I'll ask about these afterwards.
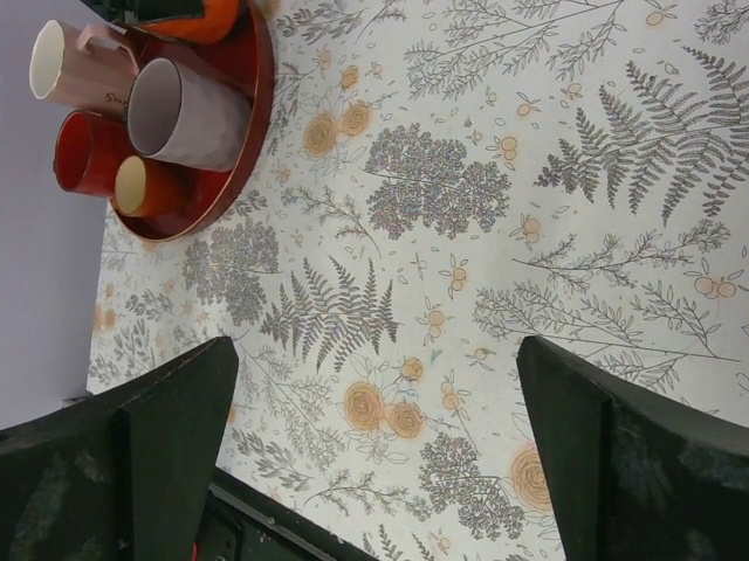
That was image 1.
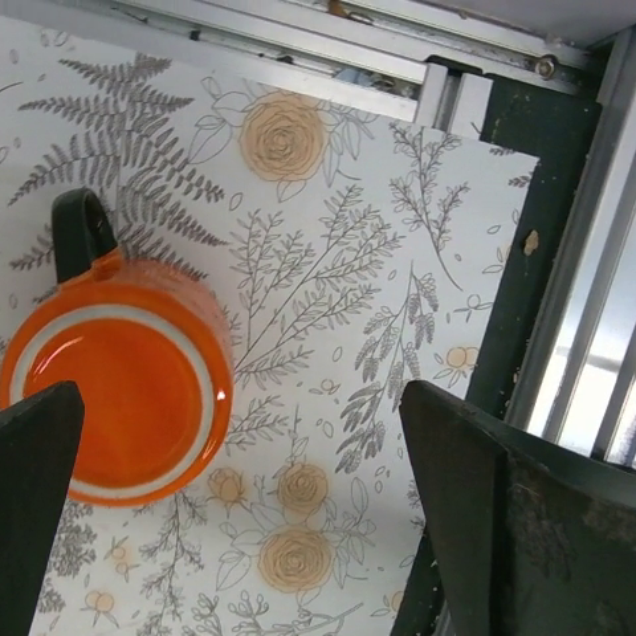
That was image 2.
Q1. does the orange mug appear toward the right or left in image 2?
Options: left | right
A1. left

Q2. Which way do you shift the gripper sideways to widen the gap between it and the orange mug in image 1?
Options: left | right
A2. right

